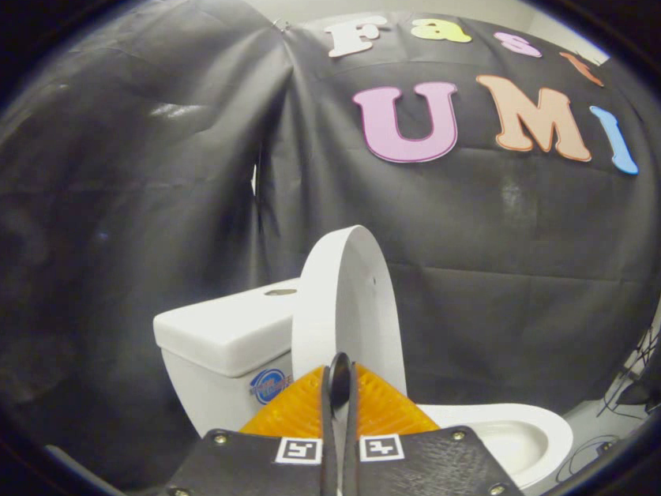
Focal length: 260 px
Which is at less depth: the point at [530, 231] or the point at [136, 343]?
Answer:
The point at [136, 343].
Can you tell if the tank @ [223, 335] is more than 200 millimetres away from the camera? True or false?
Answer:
False.
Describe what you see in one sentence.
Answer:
My gripper with orange fingers is holding a dark object in front of a white toilet with its lid raised, and colorful letters are stuck on a black sheet behind it.
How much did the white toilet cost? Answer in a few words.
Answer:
Can't tell from the photo.
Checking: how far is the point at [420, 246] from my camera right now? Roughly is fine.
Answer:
About 347 millimetres.
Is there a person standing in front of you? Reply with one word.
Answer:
No
